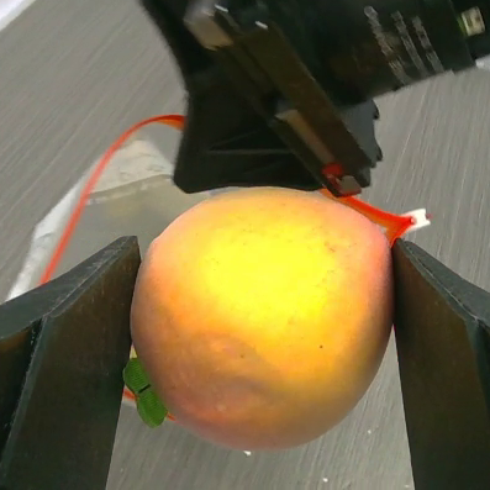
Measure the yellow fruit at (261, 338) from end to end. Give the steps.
Physical span ≈ 6.5 cm
Opposite edges: (261, 188), (261, 448)
Span in pixels = 448 - 188 = 260 px
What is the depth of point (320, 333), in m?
0.11
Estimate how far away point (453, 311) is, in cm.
9.1
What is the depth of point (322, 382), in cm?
10.8
